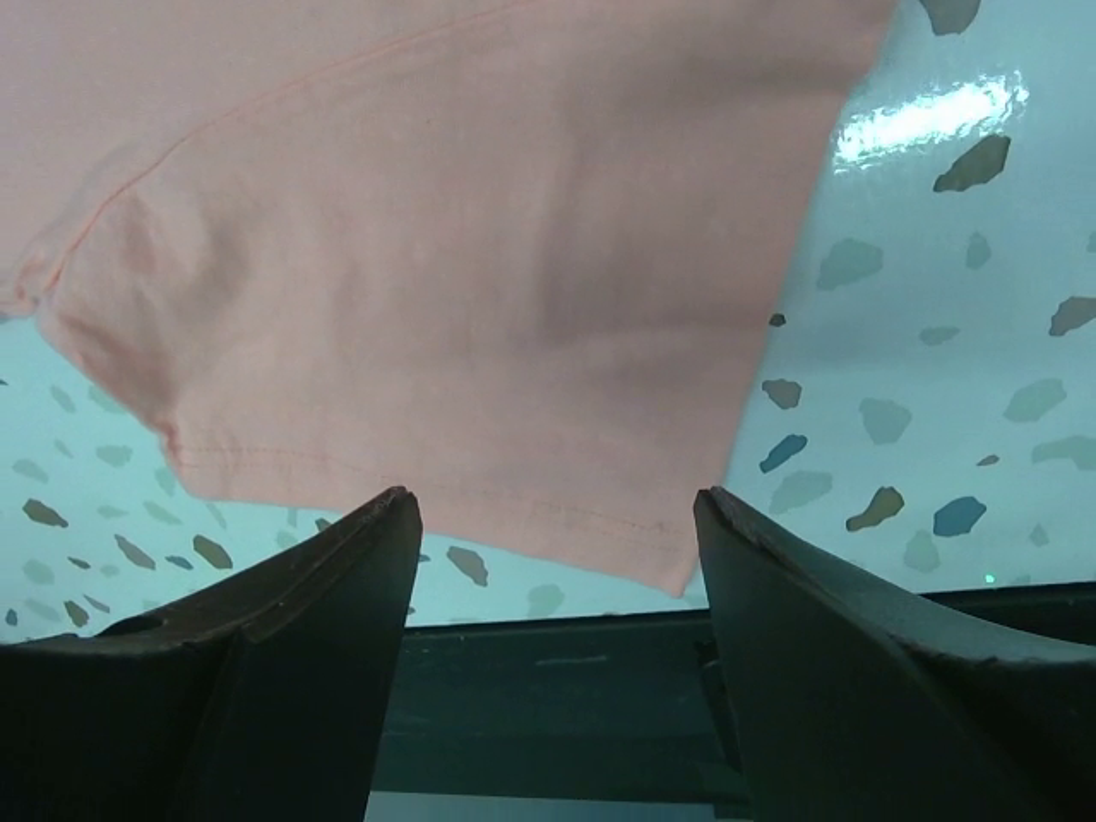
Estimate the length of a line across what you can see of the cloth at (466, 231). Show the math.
Real span ≈ 18.1 cm
Edges: (112, 159), (776, 295)
Apparent span = √((776 − 112)² + (295 − 159)²) = 678 px
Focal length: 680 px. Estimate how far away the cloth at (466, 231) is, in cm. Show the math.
Depth = focal length × real span ÷ apparent span = 680 × 18.1 ÷ 678 = 18.2 cm
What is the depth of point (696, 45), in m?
0.139
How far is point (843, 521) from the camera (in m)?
0.200
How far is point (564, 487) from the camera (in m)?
0.214
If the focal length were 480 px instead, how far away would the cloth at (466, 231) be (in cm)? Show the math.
Depth = focal length × real span ÷ apparent span = 480 × 18.1 ÷ 678 = 12.8 cm
